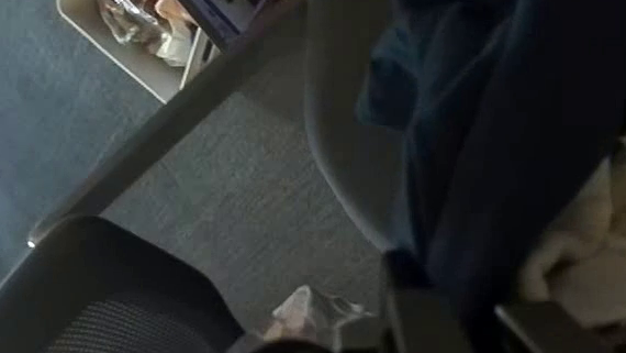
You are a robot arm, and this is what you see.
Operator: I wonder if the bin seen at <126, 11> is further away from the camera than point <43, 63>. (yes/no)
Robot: no
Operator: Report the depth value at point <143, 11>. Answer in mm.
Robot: 1616
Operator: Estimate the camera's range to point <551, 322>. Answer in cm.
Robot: 12.7
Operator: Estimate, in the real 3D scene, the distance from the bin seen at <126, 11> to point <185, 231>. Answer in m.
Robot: 0.563
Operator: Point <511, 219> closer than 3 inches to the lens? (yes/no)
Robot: no
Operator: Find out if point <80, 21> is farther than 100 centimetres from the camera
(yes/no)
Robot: yes
